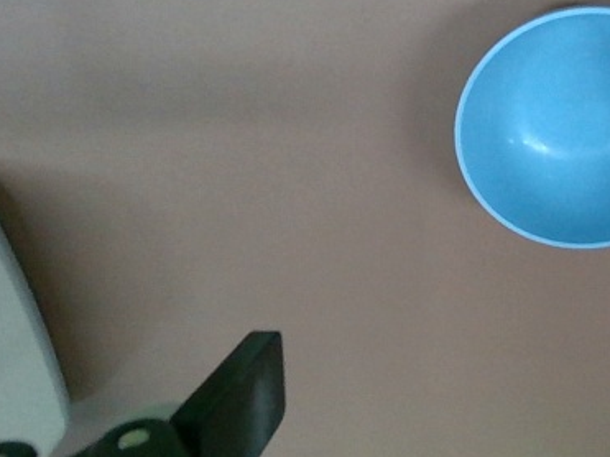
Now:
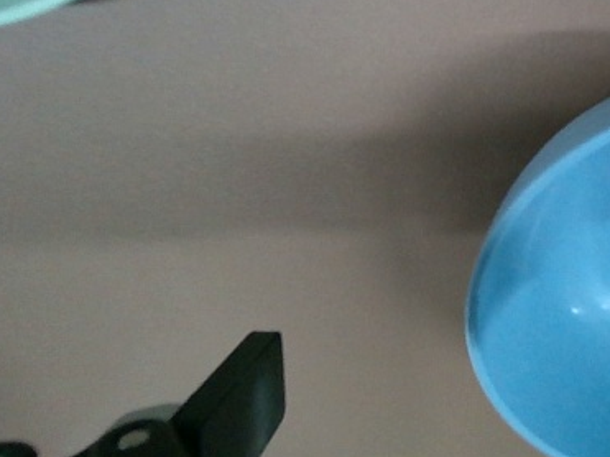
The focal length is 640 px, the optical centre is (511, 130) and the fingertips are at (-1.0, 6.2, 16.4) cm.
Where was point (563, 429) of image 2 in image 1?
[507, 207]
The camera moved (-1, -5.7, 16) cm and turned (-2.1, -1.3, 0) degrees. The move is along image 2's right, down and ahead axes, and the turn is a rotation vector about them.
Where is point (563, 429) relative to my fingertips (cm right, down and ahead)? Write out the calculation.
Same point in image 1: (507, 207)
Lens distortion: small
With the camera's turn undone = (507, 207) rotated by (2.1, 1.3, 0) degrees = (522, 183)
Disparity in y = 183 - 429 = -246 px
Pixels from centre = 183 - 130 = 53 px
Depth = (focal length * move down - pixels from centre * move ahead) / disparity = (640 * (-5.7) - 53 * 16) / (-246) = (-3648 - 848) / (-246) = -4496 / (-246) = 18.3 cm
Right of the camera = (x - centre x) * depth / focal length = (563 - 511) * 18.3 / 640 = 1.5 cm
Down from the camera = (y - centre y) * depth / focal length = (429 - 130) * 18.3 / 640 = 8.5 cm
Offset = (right, down, depth) - fingertips = (1.5, 8.5, 18.3) - (-1.0, 6.2, 16.4) = (2.5, 2.3, 1.9) cm
Between the fingers? no
